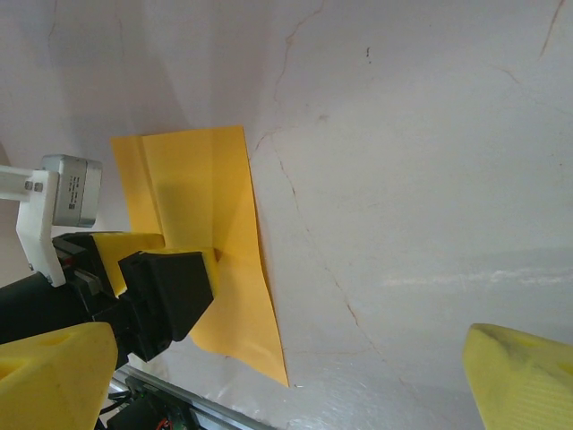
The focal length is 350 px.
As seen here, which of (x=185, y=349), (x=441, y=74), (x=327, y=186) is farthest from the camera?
(x=185, y=349)

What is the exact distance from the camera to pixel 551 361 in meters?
0.070

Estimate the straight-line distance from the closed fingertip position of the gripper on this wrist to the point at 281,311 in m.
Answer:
0.151

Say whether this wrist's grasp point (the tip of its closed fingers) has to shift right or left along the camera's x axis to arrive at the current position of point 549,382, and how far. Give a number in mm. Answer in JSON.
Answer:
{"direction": "right", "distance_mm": 48}

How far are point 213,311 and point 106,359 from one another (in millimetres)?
220

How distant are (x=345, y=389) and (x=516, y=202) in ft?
0.520

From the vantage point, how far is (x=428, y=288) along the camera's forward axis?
16.1 centimetres

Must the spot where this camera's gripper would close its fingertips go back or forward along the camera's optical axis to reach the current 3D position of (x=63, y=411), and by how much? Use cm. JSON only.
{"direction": "back", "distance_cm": 1.9}

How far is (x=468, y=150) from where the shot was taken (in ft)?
0.428

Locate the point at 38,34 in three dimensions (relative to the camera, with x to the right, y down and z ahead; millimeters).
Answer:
(-258, -189, 365)

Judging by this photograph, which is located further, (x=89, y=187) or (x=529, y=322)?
(x=89, y=187)

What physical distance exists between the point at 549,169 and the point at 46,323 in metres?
0.253

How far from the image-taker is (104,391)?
91 mm

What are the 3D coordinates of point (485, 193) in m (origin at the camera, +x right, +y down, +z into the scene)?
(0.076, -0.008, 0.132)

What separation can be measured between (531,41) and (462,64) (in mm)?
20

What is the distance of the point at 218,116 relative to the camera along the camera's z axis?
0.218m

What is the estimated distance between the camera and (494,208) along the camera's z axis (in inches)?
5.16

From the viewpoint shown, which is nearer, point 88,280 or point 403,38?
point 403,38

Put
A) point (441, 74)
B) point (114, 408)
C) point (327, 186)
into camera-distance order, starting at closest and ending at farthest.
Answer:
point (441, 74) < point (327, 186) < point (114, 408)

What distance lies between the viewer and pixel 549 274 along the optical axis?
0.126 meters

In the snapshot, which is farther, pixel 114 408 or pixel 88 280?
pixel 114 408

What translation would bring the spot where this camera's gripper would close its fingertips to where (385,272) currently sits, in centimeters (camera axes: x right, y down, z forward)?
(4.8, -0.5, 8.0)

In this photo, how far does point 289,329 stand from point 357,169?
5.10 inches

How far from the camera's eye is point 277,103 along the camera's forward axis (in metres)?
0.184

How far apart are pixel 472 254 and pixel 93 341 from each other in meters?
0.137

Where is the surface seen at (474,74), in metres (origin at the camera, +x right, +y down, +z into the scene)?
(0.066, -0.049, 0.121)

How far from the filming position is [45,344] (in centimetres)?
7.8
